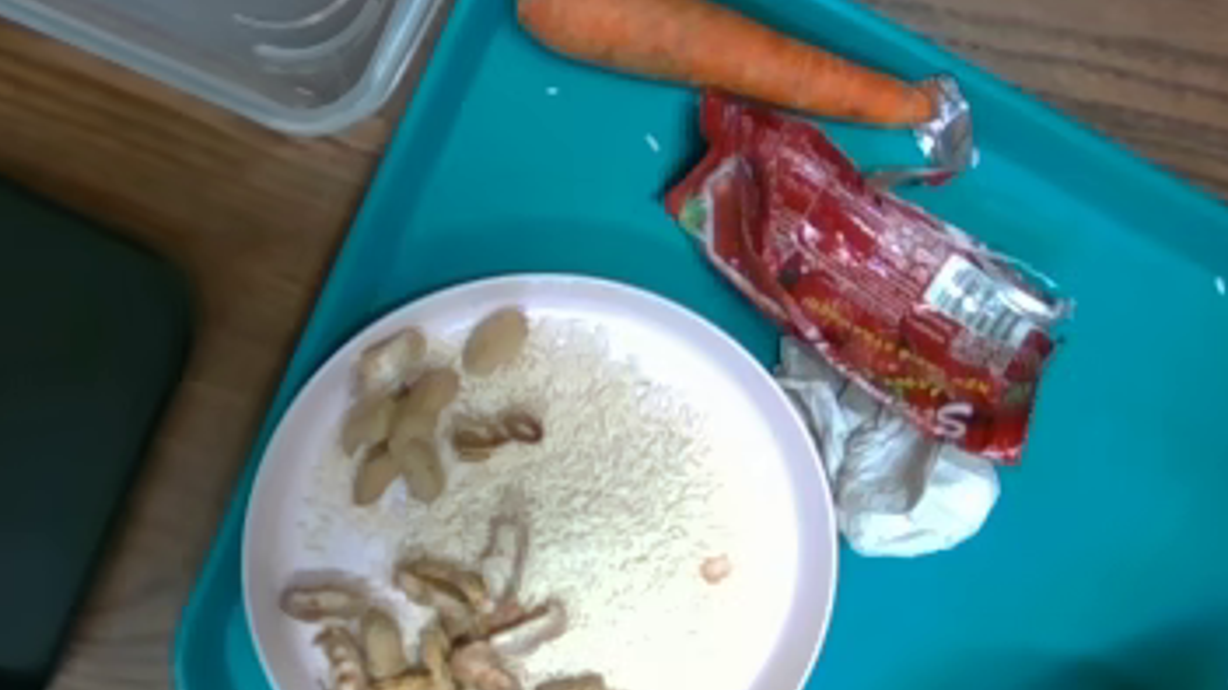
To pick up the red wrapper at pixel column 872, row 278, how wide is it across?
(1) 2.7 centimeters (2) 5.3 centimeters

(2)

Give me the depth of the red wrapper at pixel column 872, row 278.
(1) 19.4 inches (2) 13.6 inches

(2)

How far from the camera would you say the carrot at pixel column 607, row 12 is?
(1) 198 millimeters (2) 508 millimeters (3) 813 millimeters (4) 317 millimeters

(4)

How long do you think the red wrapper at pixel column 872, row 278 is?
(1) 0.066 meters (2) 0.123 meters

(2)

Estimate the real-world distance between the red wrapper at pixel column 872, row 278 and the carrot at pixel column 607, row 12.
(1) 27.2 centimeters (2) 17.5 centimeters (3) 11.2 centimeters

(3)

